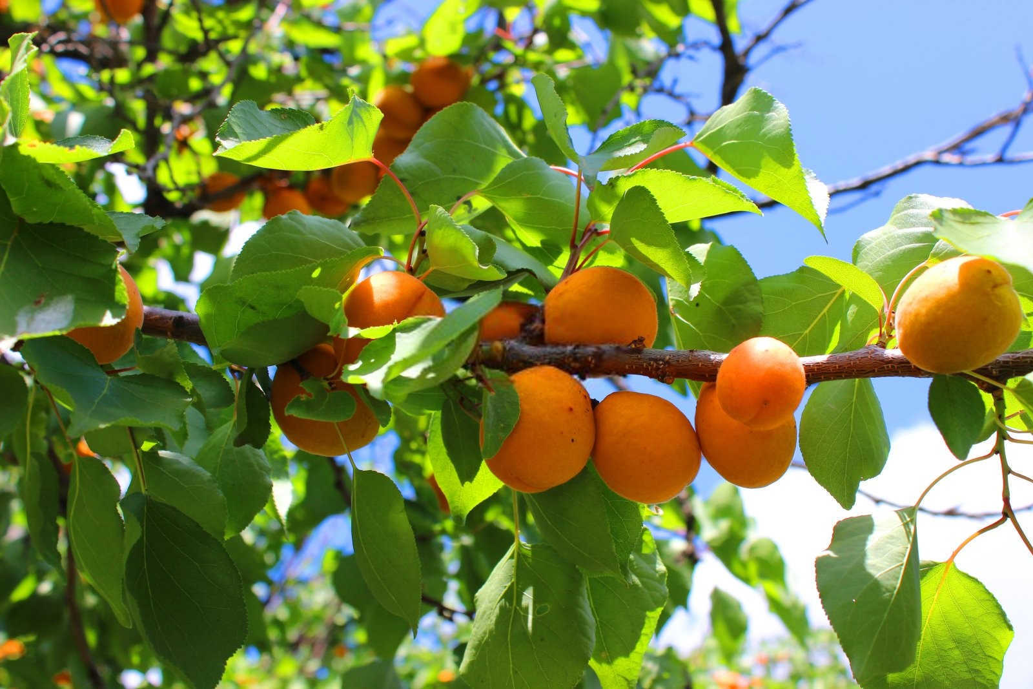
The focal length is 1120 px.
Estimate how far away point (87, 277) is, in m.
0.39
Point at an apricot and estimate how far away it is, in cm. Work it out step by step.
Pixel: (545, 432)
Opposite edges: (526, 492), (564, 373)
Span in the image = √((564 - 526)² + (492 - 373)²) = 125 px
Real span ≈ 4.5 cm
Distance from the camera = focal length · real span / span in the image = 1120 · 4.5 / 125 = 40.3 cm
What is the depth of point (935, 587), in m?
0.48
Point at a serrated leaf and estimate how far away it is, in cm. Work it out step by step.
Pixel: (97, 531)
Opposite edges: (82, 456), (124, 626)
Span in the image = √((124 - 82)² + (626 - 456)²) = 175 px
Real span ≈ 7.2 cm
Distance from the camera = focal length · real span / span in the image = 1120 · 7.2 / 175 = 46.1 cm
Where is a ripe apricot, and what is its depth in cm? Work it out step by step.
Pixel: (959, 315)
Opposite edges: (901, 350), (1010, 284)
Span in the image = √((1010 - 901)² + (350 - 284)²) = 127 px
Real span ≈ 4.3 cm
Distance from the camera = focal length · real span / span in the image = 1120 · 4.3 / 127 = 37.9 cm
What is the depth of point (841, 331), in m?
0.48
